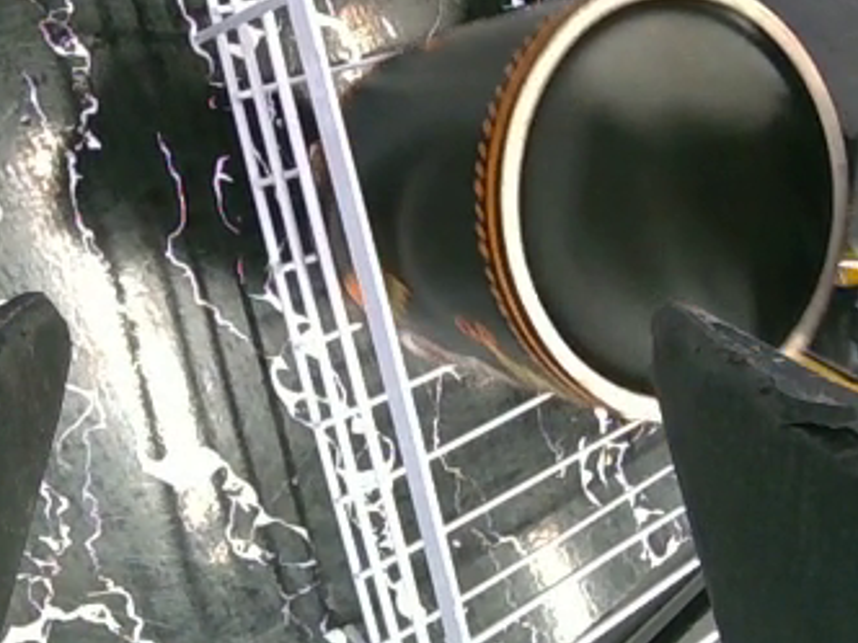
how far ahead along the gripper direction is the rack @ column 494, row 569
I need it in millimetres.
74 millimetres.

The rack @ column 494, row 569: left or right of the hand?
Right.

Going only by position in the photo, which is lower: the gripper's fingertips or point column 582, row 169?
The gripper's fingertips.

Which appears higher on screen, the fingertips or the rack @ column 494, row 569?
The fingertips.

